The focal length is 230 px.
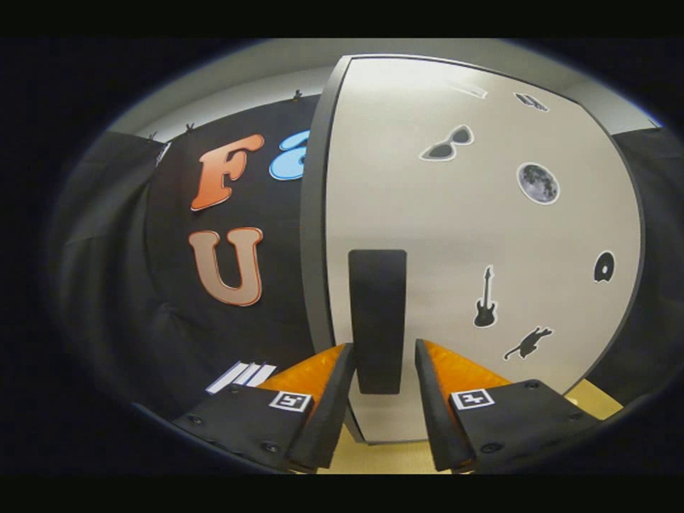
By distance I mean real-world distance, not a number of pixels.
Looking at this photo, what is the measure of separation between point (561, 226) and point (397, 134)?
0.171 m

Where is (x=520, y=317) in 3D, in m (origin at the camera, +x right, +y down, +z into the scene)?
(0.157, 0.063, 0.157)

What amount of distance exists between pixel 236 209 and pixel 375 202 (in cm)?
73.4

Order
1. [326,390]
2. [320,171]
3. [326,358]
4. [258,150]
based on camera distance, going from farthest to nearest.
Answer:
[258,150], [320,171], [326,358], [326,390]

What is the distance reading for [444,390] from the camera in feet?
0.245

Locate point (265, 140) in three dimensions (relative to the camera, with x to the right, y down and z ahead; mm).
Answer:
(-306, -488, 740)

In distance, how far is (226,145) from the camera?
2.552 ft

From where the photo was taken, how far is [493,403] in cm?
5.2

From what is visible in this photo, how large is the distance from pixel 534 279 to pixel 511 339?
0.226 ft

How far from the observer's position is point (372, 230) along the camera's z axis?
0.555 feet

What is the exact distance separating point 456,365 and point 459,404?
40 mm

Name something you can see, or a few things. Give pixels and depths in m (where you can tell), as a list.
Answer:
- closed cabinet door [479,235]: 0.155 m
- dark handle [377,320]

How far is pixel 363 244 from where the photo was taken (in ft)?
0.563

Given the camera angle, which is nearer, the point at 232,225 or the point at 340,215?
the point at 340,215

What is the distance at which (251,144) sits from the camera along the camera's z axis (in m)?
0.753

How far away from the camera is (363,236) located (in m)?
0.171

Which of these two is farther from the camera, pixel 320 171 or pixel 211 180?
pixel 211 180

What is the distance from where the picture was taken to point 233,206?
76.5 centimetres
